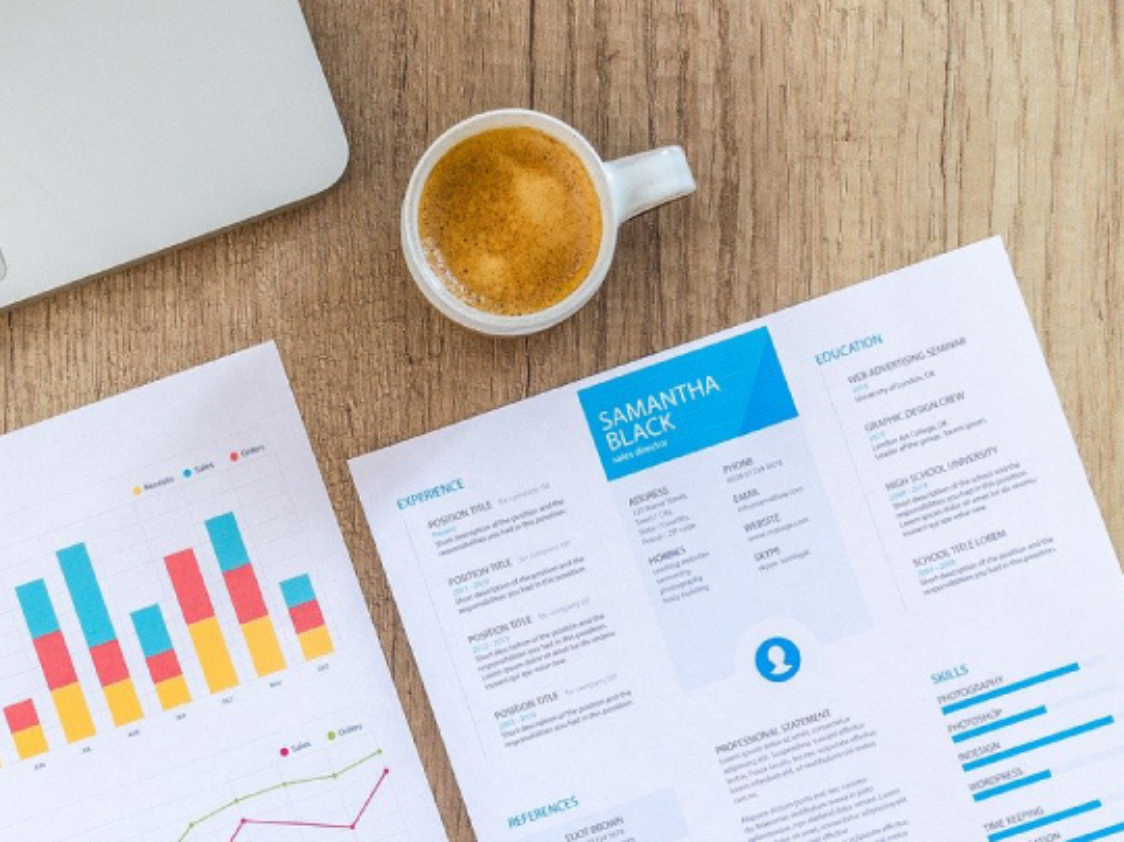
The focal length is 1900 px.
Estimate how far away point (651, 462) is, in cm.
57.6
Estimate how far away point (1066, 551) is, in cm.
57.6
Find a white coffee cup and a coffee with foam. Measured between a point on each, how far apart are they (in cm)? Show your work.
White coffee cup: pixel (616, 208), depth ≈ 54.3 cm
Coffee with foam: pixel (512, 221), depth ≈ 55.5 cm
Difference across the image ≈ 2.9 cm
Depth difference = 55.5 − 54.3 = 1.2 cm
Straight-line distance = √(difference across the image² + depth difference²) = √(2.9² + 1.2²) = 3.1 cm
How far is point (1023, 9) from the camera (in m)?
0.577
